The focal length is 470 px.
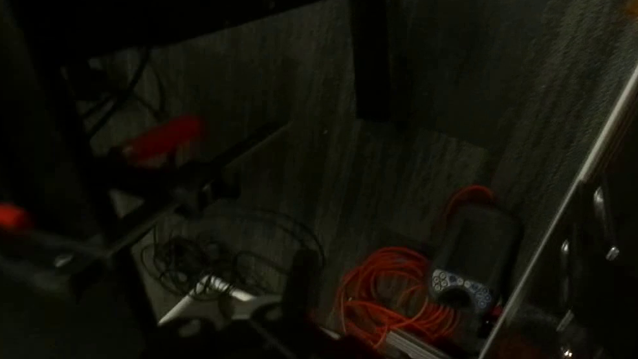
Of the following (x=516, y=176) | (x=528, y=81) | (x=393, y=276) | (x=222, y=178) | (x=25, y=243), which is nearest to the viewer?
(x=25, y=243)

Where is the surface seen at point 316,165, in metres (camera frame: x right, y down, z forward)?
(-0.006, -0.034, 1.234)

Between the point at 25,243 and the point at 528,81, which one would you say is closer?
the point at 25,243

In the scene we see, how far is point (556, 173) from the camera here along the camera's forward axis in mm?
994

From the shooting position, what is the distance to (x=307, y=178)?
1262mm

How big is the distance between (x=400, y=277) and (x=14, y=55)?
1.13m

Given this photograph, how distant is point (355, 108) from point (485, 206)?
0.38 m

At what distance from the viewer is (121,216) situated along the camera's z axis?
318 mm

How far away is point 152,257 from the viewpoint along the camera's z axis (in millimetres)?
1633

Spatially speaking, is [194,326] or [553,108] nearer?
[194,326]

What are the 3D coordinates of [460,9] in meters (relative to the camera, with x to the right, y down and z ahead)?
(0.280, -0.336, 0.933)

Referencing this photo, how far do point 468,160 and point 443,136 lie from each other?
0.264 ft

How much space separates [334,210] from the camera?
50.14 inches

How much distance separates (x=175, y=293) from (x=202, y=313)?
0.368ft

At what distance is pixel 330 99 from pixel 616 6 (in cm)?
60.2

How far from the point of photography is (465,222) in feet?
3.58

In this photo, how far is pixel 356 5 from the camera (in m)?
0.93

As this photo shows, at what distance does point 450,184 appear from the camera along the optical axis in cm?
110.8

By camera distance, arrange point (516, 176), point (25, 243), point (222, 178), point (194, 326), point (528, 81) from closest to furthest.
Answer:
point (194, 326) < point (25, 243) < point (222, 178) < point (528, 81) < point (516, 176)

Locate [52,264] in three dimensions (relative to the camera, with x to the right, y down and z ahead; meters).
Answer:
(-0.138, 0.044, 0.257)

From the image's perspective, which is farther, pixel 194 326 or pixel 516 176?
pixel 516 176

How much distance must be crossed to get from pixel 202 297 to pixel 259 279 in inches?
9.48

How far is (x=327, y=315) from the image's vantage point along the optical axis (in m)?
1.46
